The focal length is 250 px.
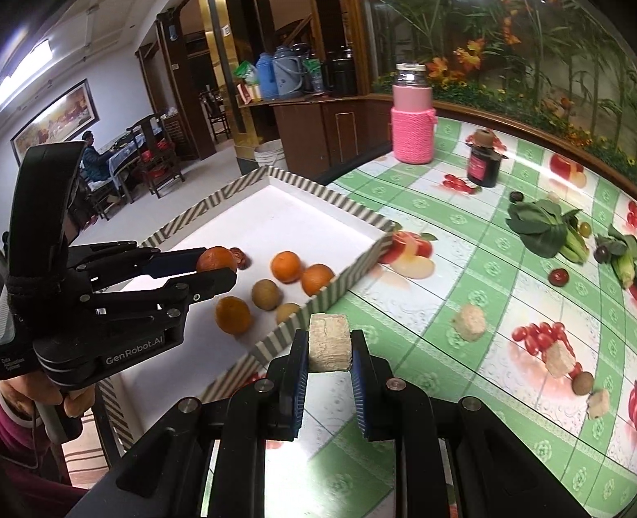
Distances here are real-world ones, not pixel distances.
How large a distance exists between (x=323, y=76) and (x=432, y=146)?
1189mm

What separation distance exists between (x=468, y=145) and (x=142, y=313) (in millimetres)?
592

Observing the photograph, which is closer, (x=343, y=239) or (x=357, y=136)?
(x=343, y=239)

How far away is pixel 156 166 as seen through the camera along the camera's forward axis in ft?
8.47

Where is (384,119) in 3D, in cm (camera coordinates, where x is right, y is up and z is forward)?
(35.3, 76.9, 119.9)

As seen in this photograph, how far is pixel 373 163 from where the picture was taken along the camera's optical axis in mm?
426

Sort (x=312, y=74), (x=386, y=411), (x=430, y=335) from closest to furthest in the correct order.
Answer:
1. (x=386, y=411)
2. (x=430, y=335)
3. (x=312, y=74)

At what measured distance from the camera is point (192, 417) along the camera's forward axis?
0.194 feet

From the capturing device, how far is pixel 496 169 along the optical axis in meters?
0.32

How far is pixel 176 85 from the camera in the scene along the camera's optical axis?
7.890 feet

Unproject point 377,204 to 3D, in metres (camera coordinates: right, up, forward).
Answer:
(0.081, 0.075, 0.335)

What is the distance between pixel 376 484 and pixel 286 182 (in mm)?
354

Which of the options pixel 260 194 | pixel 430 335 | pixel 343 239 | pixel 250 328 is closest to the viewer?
pixel 430 335

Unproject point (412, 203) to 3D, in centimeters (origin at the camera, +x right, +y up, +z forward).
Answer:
(12.9, 7.7, 32.5)

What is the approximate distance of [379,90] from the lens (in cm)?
114.0

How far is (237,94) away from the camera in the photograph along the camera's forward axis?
5.416 ft

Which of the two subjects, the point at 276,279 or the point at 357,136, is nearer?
the point at 276,279

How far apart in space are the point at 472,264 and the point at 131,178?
13.327 feet

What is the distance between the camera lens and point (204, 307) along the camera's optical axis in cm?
23.9

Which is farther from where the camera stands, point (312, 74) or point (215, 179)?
point (215, 179)

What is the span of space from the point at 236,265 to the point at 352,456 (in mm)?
163

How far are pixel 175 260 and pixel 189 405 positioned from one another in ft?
0.43

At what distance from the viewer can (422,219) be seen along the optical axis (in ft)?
0.98
